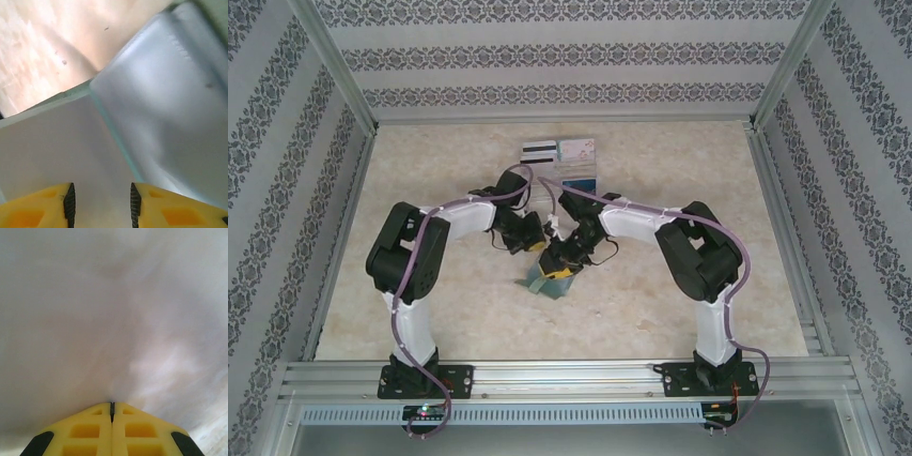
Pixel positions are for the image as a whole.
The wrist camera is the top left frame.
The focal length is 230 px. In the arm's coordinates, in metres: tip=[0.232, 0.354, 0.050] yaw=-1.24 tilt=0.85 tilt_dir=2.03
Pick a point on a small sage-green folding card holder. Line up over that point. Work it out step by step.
Small sage-green folding card holder: pixel (187, 101)
Spot straight below the gripper: (158, 151)
Error right in the image ≈ 0.009 m
Error up in the image ≈ 0.033 m
Image right, in the arm's axes = (cos(yaw), sin(yaw)) = (cos(-1.24), sin(-1.24)) = (0.325, -0.946)
Image up, in the arm's axes = (-sin(yaw), cos(yaw)) = (0.946, 0.325)
Move = error right × image right + error up × image up = 0.009 × (0.325, -0.946) + 0.033 × (0.946, 0.325) = (0.034, 0.002) m
Target = tip + move = (0.232, 0.354) + (0.034, 0.002) = (0.266, 0.356) m
Distance to move = √(0.034² + 0.002²) = 0.034 m
Lined up before the move (within 0.02 m)? 0.034 ≥ 0.02, so no
